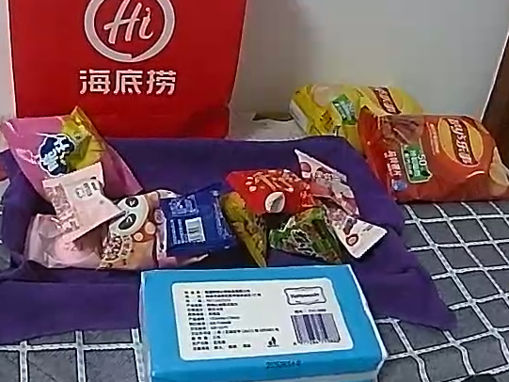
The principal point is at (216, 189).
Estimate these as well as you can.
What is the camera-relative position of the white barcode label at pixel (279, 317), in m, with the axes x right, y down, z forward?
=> 0.046, 0.069, 0.378
